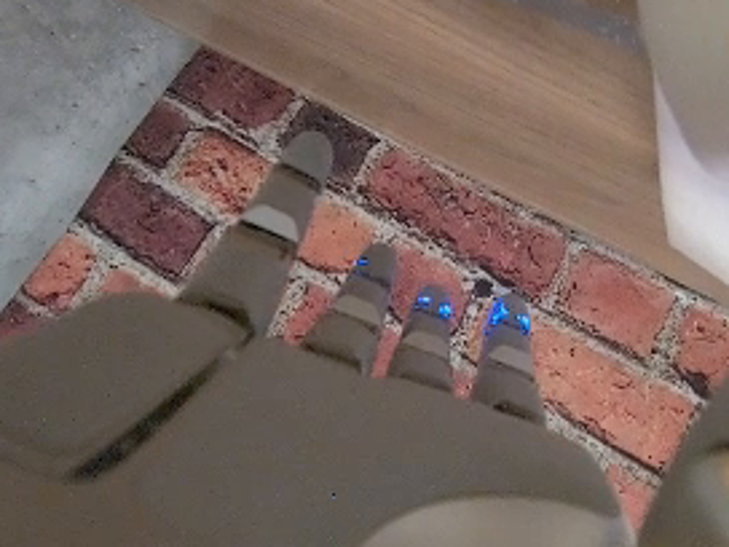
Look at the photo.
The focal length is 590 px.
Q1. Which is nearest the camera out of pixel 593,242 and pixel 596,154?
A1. Pixel 596,154

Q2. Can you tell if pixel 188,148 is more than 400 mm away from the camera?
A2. Yes

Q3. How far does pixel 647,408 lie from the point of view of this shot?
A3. About 440 mm

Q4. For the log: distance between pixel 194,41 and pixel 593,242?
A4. About 456 mm

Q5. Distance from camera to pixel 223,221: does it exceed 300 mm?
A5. Yes

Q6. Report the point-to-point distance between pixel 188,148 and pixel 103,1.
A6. About 161 mm

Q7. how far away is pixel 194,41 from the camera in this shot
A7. About 660 mm

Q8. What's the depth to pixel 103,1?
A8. About 619 mm

